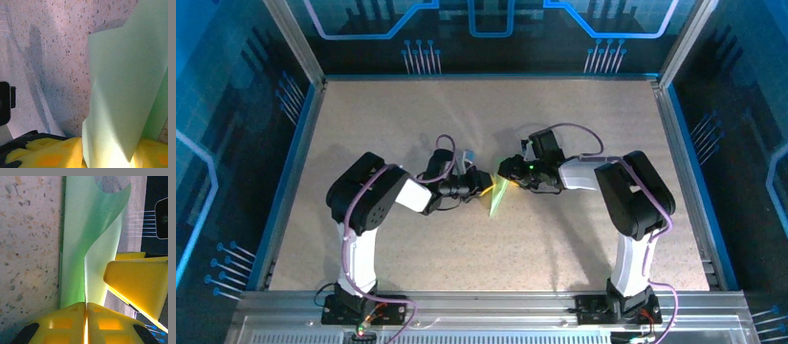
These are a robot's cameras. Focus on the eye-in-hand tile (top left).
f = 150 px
Where does the curved paper at (x=136, y=72) sit, left or right, with respect to the gripper? right
What forward advance puts the fingertips level with the curved paper at (x=136, y=72)? about 0.5 inches
Up or down, and how much, to bring the fingers in line with the curved paper at (x=136, y=72) in the wrist camera picture? 1.7 inches up
